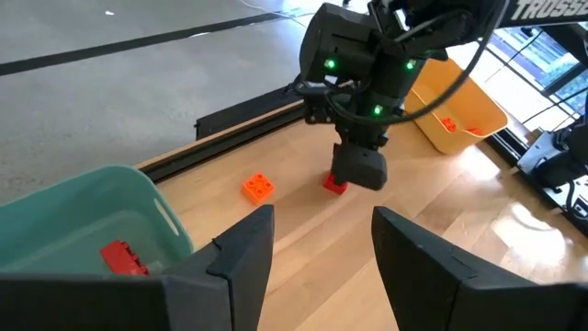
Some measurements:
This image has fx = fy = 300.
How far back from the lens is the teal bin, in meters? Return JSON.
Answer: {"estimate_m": 0.329}
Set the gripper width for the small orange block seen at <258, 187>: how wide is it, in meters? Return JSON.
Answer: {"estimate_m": 0.035}
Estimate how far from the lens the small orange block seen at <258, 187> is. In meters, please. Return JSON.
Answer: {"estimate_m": 0.407}
